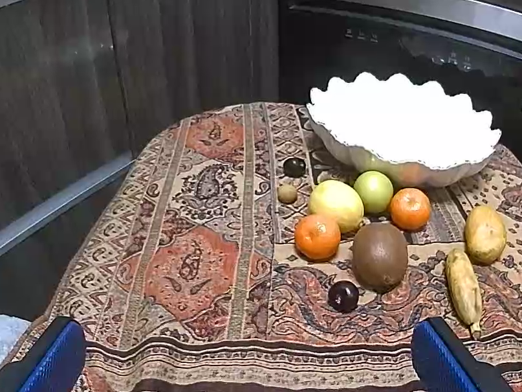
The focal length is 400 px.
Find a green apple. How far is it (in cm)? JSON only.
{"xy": [373, 191], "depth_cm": 43.8}
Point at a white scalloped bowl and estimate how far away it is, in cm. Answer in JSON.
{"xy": [402, 131], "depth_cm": 59.1}
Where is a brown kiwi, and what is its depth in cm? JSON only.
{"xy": [380, 254], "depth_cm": 34.8}
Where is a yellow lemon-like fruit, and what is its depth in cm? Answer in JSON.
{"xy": [336, 205], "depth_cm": 40.8}
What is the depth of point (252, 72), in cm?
89.6
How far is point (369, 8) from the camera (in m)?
0.677
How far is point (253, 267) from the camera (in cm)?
39.5
